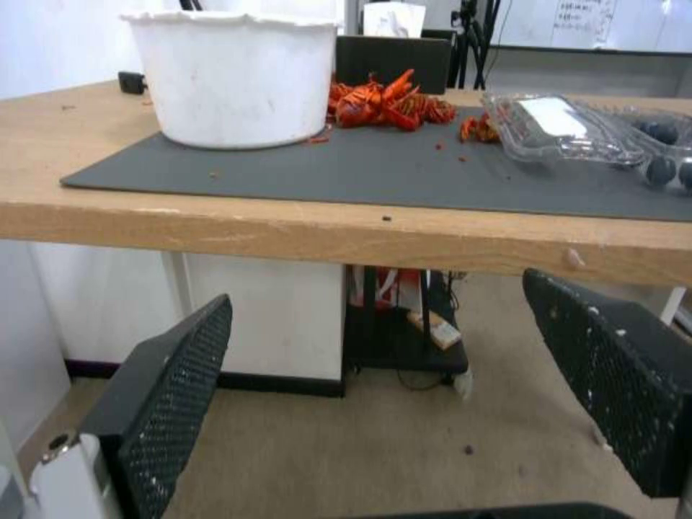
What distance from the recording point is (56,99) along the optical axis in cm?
54.8

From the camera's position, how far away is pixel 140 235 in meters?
0.24

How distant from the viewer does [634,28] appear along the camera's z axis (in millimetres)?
2401

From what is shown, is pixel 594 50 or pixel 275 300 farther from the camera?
pixel 594 50

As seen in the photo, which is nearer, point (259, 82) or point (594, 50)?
point (259, 82)

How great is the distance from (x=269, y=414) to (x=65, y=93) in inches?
32.28

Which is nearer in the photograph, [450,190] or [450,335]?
[450,190]

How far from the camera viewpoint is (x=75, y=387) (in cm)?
121.9

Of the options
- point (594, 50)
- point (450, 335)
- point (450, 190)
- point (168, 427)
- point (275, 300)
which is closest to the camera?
point (168, 427)

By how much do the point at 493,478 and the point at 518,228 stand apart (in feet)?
3.06

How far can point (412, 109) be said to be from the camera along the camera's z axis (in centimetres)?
43.7

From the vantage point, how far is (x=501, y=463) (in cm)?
101.6

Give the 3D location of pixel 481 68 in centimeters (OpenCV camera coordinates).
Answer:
(76.1, -81.6, 196.0)

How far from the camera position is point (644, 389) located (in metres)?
0.07

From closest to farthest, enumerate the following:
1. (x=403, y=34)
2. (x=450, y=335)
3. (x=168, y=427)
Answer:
(x=168, y=427), (x=403, y=34), (x=450, y=335)

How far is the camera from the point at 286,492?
37.25 inches

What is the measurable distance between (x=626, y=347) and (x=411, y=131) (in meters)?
0.38

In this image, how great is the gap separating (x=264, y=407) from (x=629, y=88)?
3218 mm

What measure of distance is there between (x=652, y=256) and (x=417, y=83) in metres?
0.57

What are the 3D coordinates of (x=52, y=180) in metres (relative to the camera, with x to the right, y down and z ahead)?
(-0.234, -0.049, 0.277)

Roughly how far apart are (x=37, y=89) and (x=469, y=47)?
2117mm

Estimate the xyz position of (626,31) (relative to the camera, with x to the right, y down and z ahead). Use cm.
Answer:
(193.8, -119.6, 240.7)

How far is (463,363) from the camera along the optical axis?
120.1 cm
